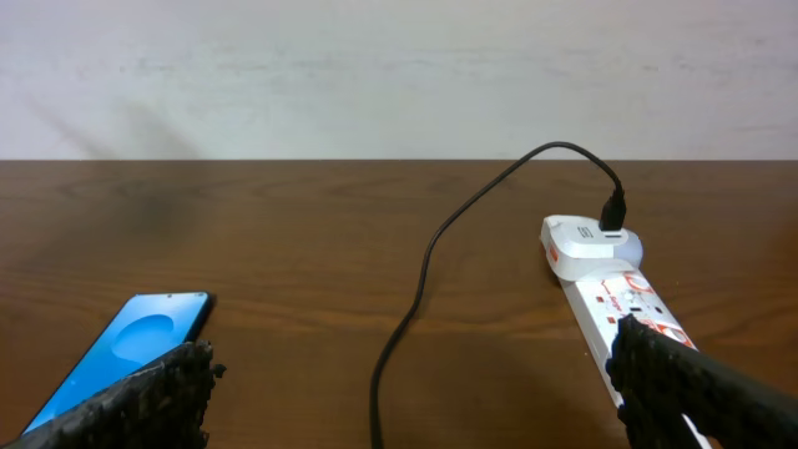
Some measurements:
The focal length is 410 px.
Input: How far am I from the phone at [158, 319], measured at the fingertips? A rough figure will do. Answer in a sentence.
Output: The Euclidean distance from the gripper fingertips to the phone at [158, 319] is 0.31 meters.
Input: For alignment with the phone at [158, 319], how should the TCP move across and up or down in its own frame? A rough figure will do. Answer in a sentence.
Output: The alignment correction needed for the phone at [158, 319] in the tool frame is 0.20 meters to the left and 0.14 meters down.
